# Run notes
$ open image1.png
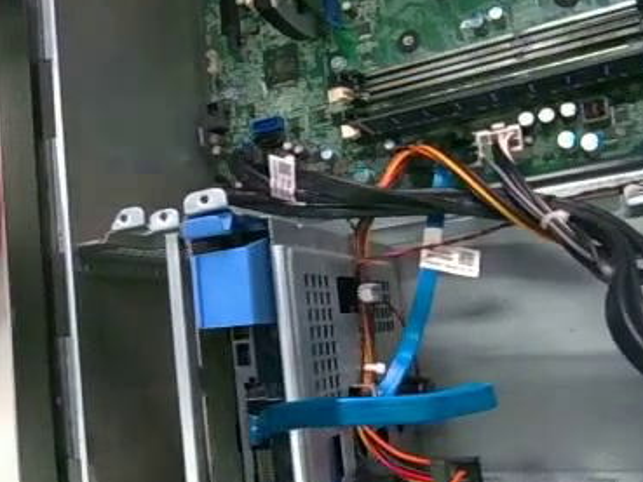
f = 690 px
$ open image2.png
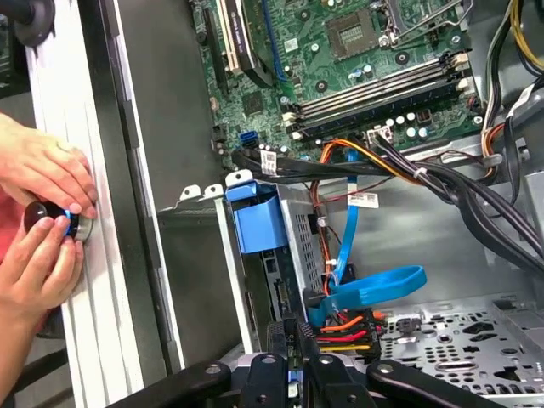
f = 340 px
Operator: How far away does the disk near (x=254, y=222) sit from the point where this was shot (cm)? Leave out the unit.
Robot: 19.5
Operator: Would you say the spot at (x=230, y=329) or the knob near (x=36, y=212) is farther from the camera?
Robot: knob near (x=36, y=212)
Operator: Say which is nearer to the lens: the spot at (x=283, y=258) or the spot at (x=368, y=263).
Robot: spot at (x=283, y=258)
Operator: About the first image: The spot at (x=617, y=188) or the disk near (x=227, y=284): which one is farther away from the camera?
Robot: spot at (x=617, y=188)
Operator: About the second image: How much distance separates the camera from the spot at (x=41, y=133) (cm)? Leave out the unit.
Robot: 45.6
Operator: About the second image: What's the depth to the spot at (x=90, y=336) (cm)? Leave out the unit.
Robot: 44.7
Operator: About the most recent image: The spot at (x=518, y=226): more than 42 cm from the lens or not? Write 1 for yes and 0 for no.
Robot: 0
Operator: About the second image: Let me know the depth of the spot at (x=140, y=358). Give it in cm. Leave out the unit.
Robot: 20.1
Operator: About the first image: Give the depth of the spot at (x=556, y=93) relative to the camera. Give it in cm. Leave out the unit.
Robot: 32.7
